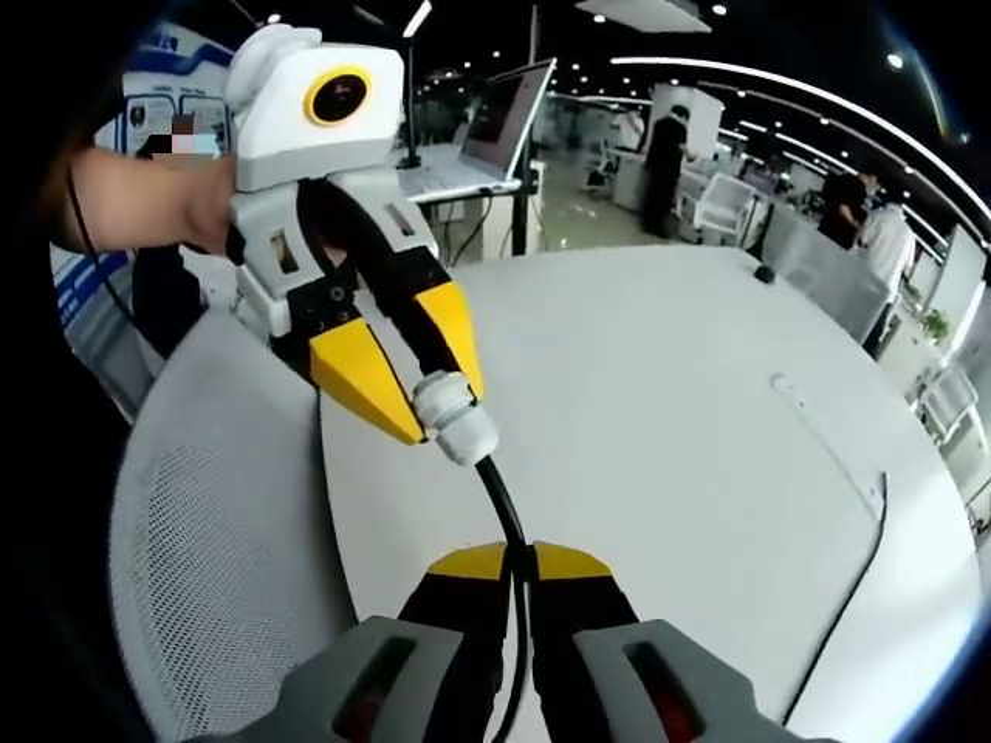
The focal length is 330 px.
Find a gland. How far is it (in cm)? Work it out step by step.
Pixel: (452, 423)
Opposite edges: (428, 374), (480, 461)
Size in pixels = sqrt((480 - 428)^2 + (461 - 374)^2) = 101 px
True size ≈ 3.3 cm
Distance = focal length * true size / size in pixels = 330 * 3.3 / 101 = 10.8 cm
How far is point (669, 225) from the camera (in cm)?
275.6
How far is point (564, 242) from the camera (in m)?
2.531
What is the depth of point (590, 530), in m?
0.244
